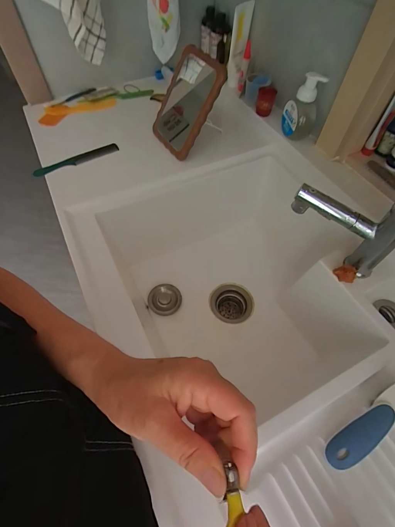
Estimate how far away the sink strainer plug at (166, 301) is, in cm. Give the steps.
Opposite edges: (147, 299), (182, 299)
True size across the line of sight ≈ 8.9 cm
Size in the image = 182 - 147 = 35 px
Focal length ≈ 270 px
Depth = focal length · true size / size in the image = 270 · 8.9 / 35 = 68.7 cm
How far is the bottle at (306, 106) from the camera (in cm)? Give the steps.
Opposite edges: (314, 71), (291, 140)
True size across the line of sight ≈ 16.8 cm
Size in the image = √((314 - 291)² + (140 - 71)²) = 73 px
Depth = focal length · true size / size in the image = 270 · 16.8 / 73 = 62.1 cm
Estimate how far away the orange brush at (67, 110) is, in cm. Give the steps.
Opposite edges: (43, 114), (115, 104)
True size across the line of sight ≈ 20.7 cm
Size in the image = √((115 - 43)² + (114 - 104)²) = 73 px
Depth = focal length · true size / size in the image = 270 · 20.7 / 73 = 76.6 cm
